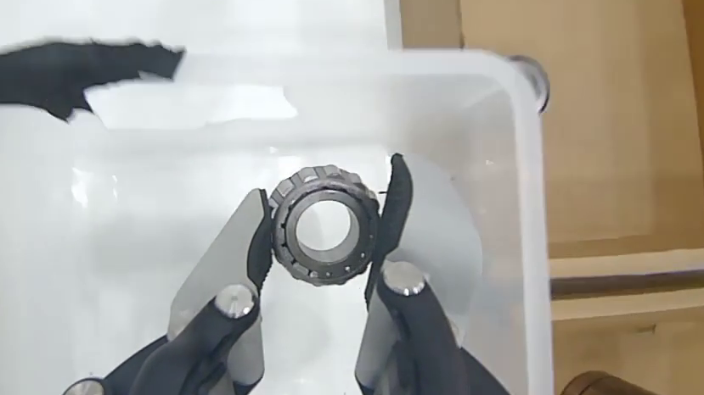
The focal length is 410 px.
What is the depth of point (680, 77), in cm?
24.8
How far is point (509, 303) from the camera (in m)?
0.138
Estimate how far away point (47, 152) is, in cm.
20.6
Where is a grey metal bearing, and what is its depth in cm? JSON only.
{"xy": [309, 187], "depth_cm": 12.2}
